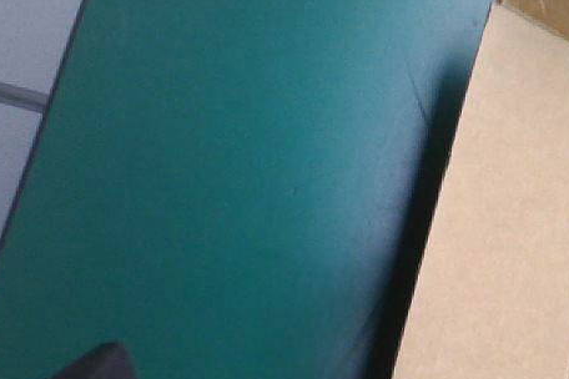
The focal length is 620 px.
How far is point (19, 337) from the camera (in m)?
0.284
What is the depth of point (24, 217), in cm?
28.7
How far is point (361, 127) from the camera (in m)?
0.299
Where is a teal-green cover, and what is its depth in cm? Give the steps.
Position in the image: (210, 211)
Edges: (41, 136), (390, 270)
Span in pixels = √((390 - 41)² + (270 - 136)²) = 374 px
Physical span ≈ 17.5 cm
Depth = focal length × physical span / span in pixels = 620 × 17.5 / 374 = 29.0 cm
